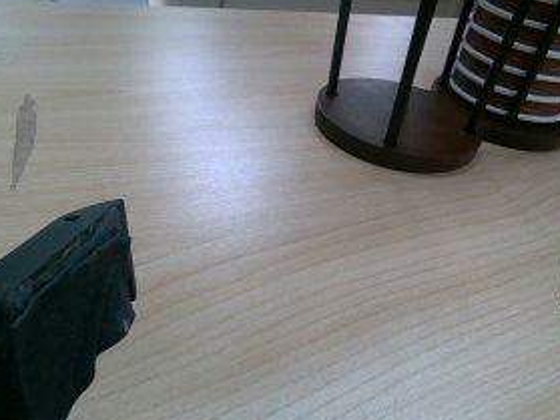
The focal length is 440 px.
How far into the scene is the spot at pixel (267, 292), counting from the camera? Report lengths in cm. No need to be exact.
Approx. 16 cm.

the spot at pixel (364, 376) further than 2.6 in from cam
Yes.

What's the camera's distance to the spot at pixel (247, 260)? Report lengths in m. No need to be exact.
Approx. 0.18 m.

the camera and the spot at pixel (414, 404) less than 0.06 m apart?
No.

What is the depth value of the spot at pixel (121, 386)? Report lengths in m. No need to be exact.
Approx. 0.13 m.

